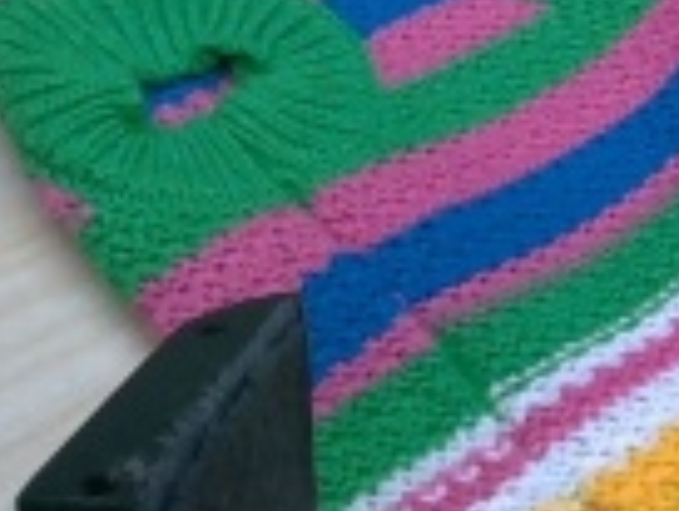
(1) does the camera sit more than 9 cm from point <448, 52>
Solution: Yes.
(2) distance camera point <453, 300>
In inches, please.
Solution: About 6.7 in.
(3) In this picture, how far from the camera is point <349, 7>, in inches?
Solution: About 8.4 in.
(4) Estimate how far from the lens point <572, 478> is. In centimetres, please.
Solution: About 15.1 cm.
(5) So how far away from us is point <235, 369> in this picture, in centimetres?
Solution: About 8.6 cm.
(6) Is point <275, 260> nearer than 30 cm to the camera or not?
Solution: Yes.
